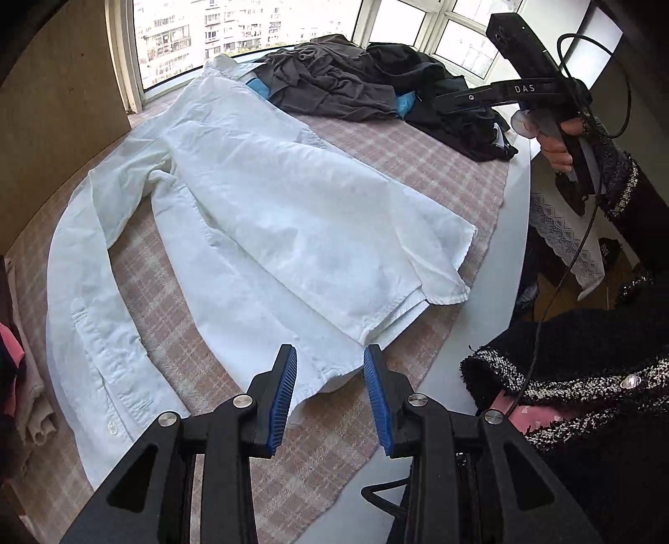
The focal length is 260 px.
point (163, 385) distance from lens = 16 centimetres
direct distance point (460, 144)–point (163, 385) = 56 centimetres
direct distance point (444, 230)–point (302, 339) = 17 centimetres
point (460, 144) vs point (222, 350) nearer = point (222, 350)
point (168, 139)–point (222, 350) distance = 30 centimetres
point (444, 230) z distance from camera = 23 centimetres
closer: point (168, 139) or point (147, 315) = point (147, 315)
